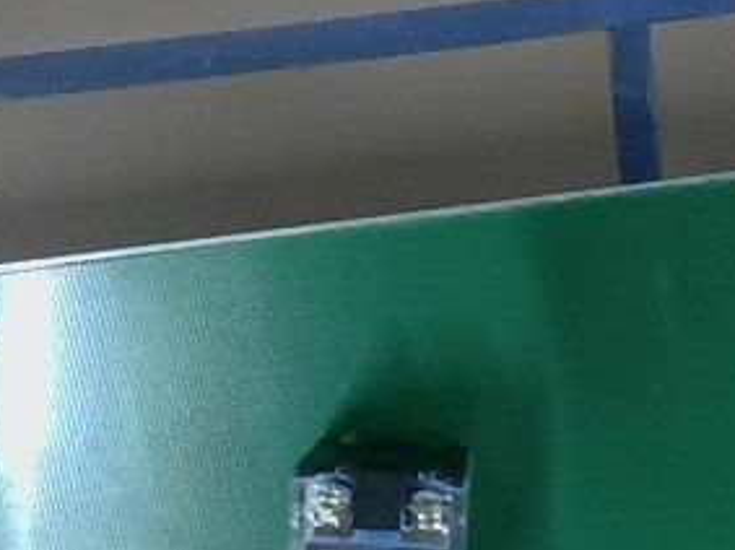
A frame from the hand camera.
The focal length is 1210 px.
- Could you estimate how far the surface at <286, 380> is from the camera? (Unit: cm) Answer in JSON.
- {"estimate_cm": 23.1}
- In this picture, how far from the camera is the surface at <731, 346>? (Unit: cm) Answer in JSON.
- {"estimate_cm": 22.1}
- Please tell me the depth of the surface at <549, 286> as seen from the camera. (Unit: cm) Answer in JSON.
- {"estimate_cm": 22.4}
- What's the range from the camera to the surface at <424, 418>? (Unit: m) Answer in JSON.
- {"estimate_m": 0.228}
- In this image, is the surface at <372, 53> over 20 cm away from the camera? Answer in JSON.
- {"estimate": true}
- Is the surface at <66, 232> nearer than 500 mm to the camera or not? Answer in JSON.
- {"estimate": true}
